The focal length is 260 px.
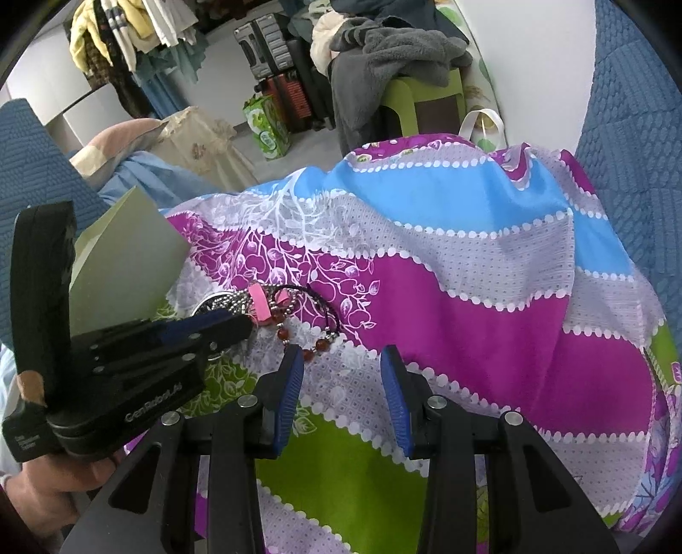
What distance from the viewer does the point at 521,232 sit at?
14.0 centimetres

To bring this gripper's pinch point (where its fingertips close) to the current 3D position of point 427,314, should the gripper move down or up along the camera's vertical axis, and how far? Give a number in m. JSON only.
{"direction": "up", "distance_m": 0.019}

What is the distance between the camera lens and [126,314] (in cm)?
18.2

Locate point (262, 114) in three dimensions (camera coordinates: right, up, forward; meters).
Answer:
(-0.383, 0.856, 1.076)

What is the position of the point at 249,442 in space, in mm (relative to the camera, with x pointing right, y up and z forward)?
(-26, -47, 64)

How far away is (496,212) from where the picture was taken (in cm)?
16.2

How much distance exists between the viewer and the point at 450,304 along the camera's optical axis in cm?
15.4

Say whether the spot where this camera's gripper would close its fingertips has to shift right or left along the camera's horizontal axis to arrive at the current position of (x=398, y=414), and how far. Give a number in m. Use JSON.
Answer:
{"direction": "right", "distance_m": 0.020}

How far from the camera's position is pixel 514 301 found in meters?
0.14

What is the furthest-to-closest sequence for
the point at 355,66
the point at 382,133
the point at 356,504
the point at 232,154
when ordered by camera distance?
the point at 232,154 → the point at 382,133 → the point at 355,66 → the point at 356,504

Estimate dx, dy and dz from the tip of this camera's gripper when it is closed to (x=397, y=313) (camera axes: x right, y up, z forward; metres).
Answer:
(0.034, 0.019, 0.025)

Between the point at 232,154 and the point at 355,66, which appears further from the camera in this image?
the point at 232,154

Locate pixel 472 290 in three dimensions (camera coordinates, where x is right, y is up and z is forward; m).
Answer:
(0.091, -0.004, 0.161)

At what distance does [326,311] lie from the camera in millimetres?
181

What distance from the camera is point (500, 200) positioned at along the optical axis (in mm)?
156

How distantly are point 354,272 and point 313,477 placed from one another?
0.14 m

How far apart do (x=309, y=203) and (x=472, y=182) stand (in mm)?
154

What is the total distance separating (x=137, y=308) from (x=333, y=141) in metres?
1.32

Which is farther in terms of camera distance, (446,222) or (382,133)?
(382,133)

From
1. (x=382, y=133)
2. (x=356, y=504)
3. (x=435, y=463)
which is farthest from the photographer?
(x=382, y=133)

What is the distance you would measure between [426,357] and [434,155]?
17.8 cm

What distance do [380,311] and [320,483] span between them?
11.2 cm

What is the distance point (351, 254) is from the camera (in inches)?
7.93

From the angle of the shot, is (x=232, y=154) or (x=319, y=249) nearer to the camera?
(x=319, y=249)

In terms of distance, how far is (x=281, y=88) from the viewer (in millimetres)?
1165

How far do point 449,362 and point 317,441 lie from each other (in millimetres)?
88

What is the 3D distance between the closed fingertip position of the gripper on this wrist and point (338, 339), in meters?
0.04
